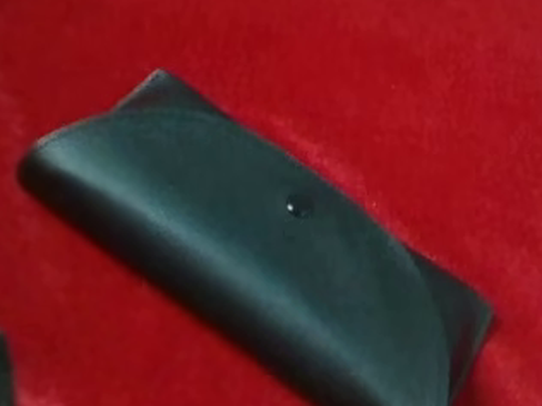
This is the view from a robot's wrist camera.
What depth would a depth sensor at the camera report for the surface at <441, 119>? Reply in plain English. Close to 427 millimeters.
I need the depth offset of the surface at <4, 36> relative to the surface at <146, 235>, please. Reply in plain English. About 56 millimeters.
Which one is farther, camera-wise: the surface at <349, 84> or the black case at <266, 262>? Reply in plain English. The surface at <349, 84> is further.
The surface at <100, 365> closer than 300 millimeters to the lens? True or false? False.
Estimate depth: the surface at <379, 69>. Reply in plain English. It's 433 millimeters away.
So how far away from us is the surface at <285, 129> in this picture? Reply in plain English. It's roughly 418 millimeters from the lens.
